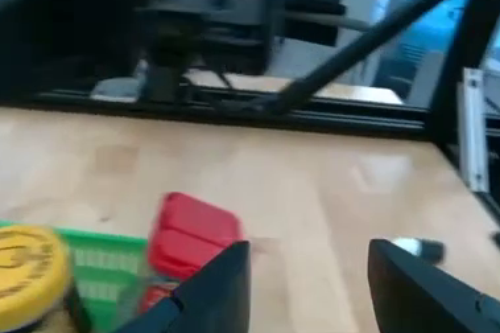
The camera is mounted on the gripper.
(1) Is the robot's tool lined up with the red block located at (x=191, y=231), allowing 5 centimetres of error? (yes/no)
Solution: no
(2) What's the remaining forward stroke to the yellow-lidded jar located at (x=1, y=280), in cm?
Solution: Roughly 4.5 centimetres.
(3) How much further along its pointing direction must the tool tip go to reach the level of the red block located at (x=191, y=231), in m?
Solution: About 0.097 metres, forward only.
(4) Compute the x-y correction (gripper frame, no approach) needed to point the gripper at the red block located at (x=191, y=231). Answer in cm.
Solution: In the gripper's frame, pointing the fingers straight at the red block located at (x=191, y=231) calls for a shift of 4.9 centimetres to the left and 4.3 centimetres down.
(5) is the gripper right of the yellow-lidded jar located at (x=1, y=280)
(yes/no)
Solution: yes
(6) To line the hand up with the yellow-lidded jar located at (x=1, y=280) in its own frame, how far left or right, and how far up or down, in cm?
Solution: It's 11.4 centimetres to the left and 3.8 centimetres down.
